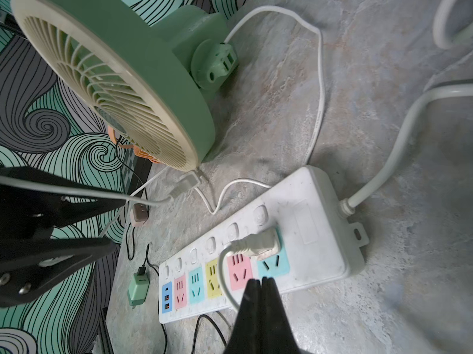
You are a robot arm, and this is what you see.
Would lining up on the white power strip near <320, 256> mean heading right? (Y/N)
Y.
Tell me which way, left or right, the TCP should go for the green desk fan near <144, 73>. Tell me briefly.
My answer: left.
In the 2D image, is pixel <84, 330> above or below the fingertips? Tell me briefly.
Pixel <84, 330> appears below the fingertips in the 2D image.
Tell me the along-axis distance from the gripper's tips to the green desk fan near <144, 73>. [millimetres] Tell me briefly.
About 132 mm, forward only.
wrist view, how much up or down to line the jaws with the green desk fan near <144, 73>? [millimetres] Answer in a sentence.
Nudge it 85 mm up.
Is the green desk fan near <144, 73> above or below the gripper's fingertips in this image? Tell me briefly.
The green desk fan near <144, 73> appears above the gripper's fingertips in the image.
